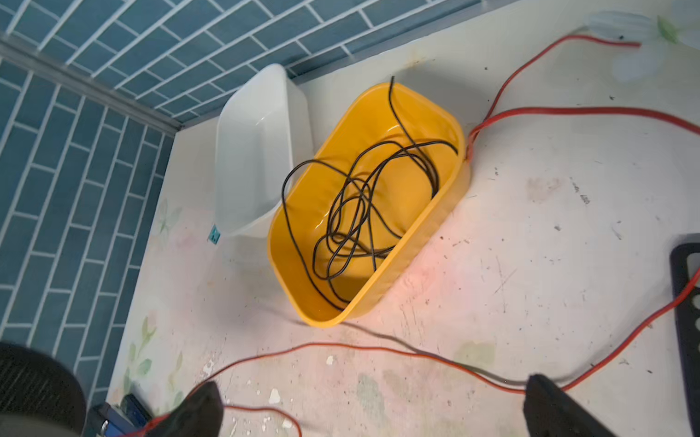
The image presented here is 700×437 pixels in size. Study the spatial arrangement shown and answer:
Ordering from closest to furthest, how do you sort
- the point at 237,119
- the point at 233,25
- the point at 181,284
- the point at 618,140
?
the point at 618,140, the point at 233,25, the point at 237,119, the point at 181,284

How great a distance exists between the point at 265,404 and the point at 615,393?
382mm

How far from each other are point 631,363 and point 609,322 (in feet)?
0.094

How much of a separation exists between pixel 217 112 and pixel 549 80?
66.0cm

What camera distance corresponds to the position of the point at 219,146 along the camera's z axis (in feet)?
1.736

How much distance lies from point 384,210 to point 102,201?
69.4 centimetres

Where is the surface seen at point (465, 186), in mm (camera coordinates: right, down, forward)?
(117, -30, 307)

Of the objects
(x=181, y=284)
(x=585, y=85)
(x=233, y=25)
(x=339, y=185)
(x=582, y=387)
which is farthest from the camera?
(x=181, y=284)

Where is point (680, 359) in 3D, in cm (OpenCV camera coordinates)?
(22.2, 8.8, 19.5)

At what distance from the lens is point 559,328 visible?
0.252 m

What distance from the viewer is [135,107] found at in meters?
0.775

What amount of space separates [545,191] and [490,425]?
20.3cm

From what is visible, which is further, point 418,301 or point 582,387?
point 418,301

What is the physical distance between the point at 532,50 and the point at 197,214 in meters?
0.615

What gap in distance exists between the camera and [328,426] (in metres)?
0.357

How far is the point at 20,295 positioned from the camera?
2.060 feet

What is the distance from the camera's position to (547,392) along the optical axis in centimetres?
8.1

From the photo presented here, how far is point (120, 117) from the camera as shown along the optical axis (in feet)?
2.525

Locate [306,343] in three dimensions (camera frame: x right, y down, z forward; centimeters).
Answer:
(-5.4, 14.9, 40.4)

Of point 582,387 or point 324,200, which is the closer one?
point 582,387

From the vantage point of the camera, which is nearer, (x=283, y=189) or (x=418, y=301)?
(x=418, y=301)

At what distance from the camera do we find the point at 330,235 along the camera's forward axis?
0.411 meters

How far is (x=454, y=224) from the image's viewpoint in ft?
1.069
